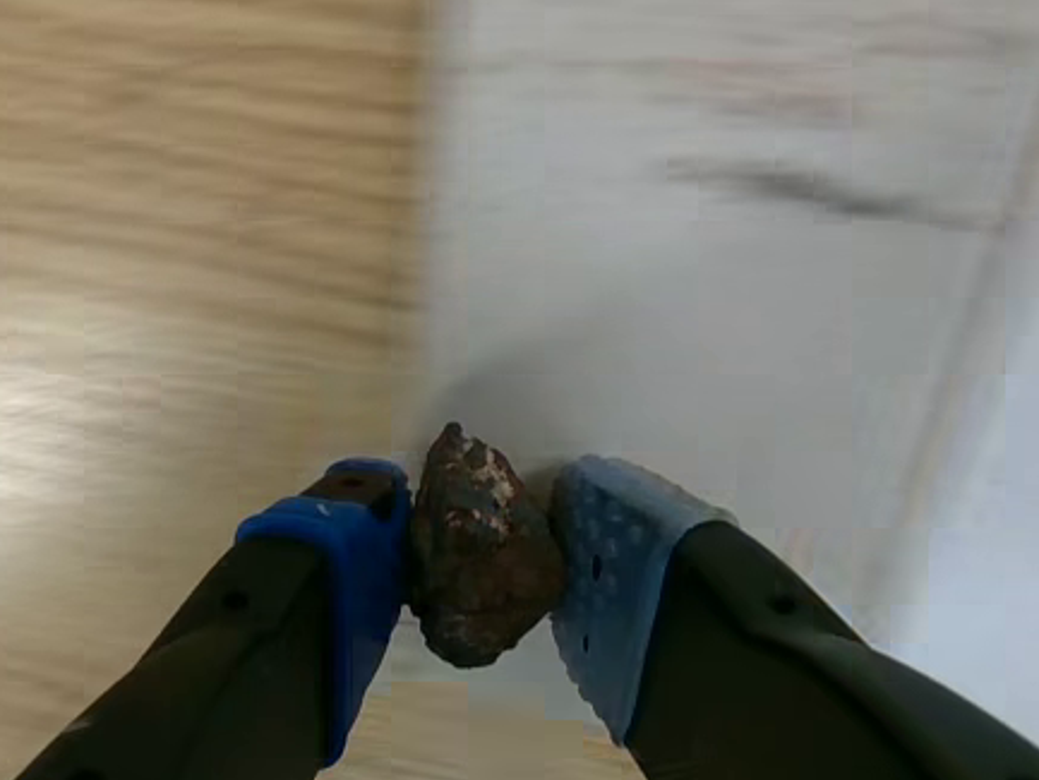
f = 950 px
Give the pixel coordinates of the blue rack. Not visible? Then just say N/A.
N/A
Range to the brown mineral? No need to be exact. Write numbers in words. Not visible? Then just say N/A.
five inches
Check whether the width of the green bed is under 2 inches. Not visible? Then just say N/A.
N/A
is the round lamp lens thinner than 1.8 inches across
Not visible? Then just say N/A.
N/A
